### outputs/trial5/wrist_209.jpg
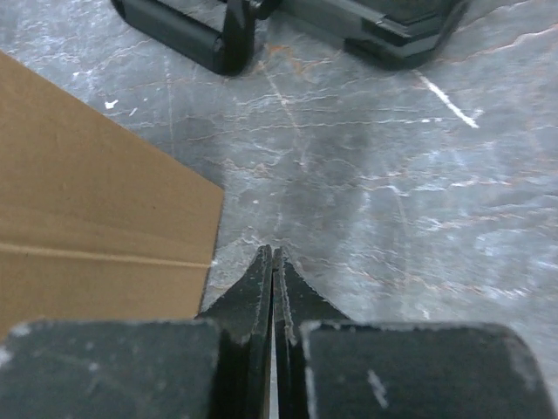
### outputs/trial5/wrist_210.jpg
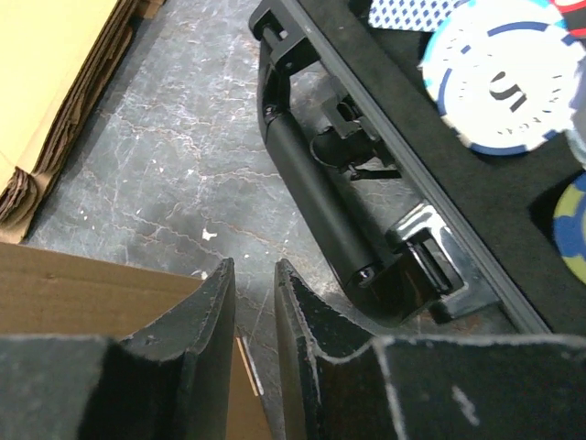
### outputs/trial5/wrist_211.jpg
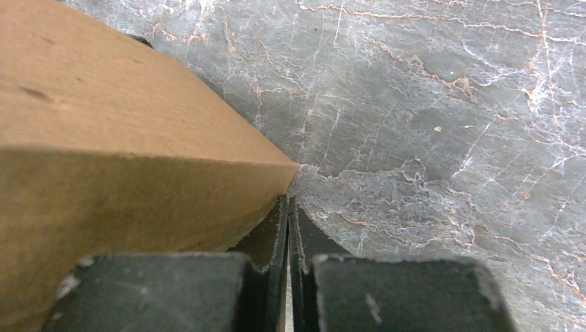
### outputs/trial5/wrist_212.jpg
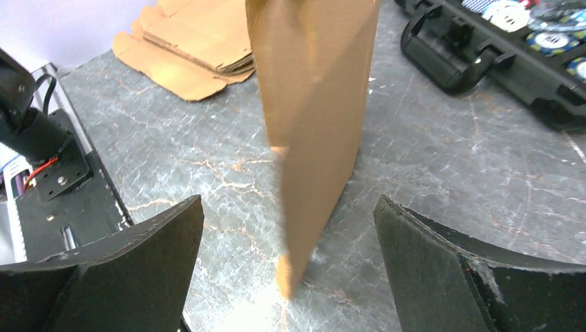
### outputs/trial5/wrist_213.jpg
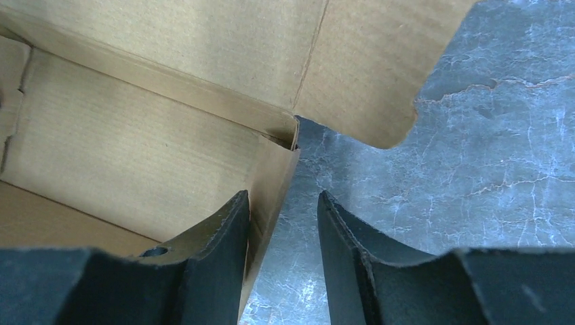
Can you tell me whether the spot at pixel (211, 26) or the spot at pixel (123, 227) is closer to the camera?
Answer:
The spot at pixel (211, 26)
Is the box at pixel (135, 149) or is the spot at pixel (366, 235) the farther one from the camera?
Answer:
The box at pixel (135, 149)
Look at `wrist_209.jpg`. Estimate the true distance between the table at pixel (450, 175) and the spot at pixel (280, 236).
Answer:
107 mm
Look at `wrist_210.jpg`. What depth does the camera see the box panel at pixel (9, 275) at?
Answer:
109 mm
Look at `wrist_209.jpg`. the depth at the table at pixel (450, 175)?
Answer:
217 mm
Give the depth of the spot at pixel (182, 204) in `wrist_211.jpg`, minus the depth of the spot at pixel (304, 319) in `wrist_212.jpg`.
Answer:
-178 mm
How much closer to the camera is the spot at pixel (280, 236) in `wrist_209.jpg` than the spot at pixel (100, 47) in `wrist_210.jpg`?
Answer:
41 mm
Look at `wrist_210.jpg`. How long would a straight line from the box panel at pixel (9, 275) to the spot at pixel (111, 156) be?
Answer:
197 mm
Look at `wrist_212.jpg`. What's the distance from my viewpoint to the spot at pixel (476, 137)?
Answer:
322 mm
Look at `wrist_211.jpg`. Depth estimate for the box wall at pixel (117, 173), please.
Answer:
55 mm
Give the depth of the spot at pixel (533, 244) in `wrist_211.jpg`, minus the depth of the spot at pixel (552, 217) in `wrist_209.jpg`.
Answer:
-77 mm
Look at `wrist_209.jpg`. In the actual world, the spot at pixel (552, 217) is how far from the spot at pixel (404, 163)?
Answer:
82 mm
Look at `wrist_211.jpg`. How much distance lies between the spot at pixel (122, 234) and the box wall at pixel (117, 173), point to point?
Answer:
16 mm
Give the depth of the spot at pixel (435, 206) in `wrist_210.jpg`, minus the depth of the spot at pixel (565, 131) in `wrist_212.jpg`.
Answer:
-181 mm
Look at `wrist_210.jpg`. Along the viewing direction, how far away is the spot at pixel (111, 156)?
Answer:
288 mm
